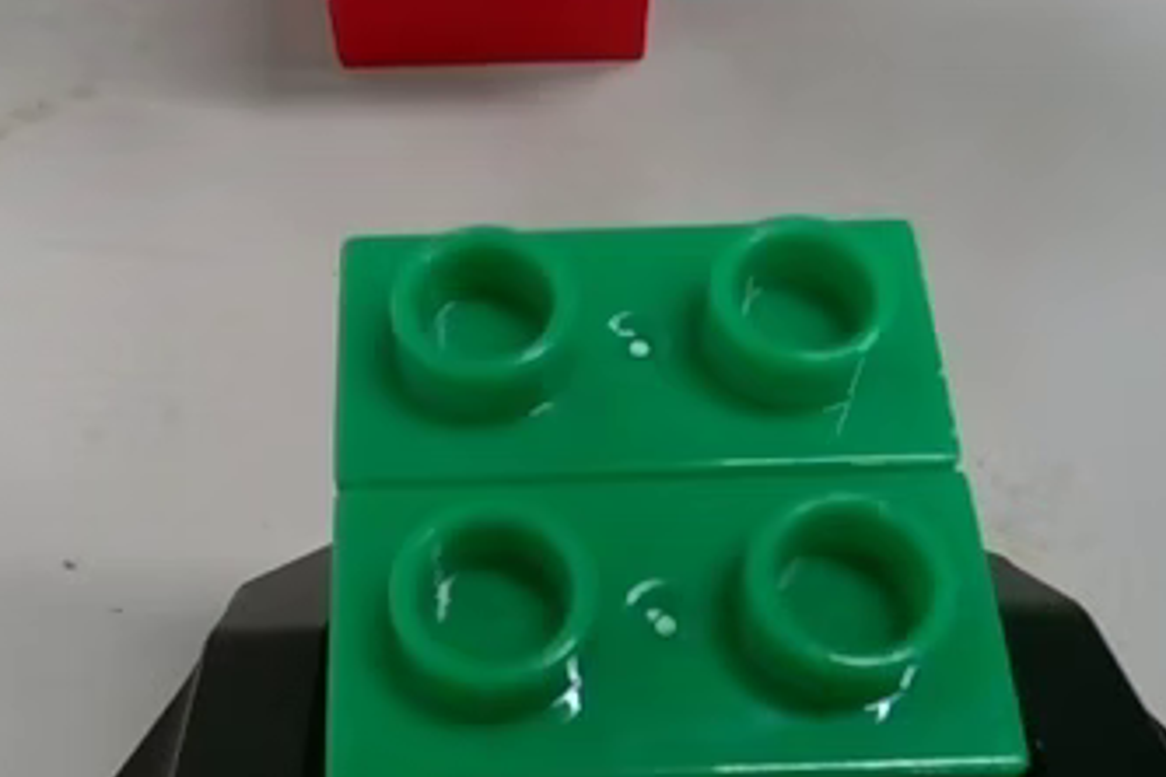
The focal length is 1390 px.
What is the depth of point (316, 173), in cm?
13.0
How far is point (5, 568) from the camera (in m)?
0.11
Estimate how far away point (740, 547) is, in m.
0.07
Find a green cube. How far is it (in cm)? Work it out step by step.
Pixel: (670, 659)
Edge pixels: (333, 593), (984, 566)
Size in pixels = √((984 - 333)² + (593 - 566)²) = 652 px
Real size ≈ 3.4 cm
Depth = focal length × real size / size in pixels = 1390 × 3.4 / 652 = 7.2 cm
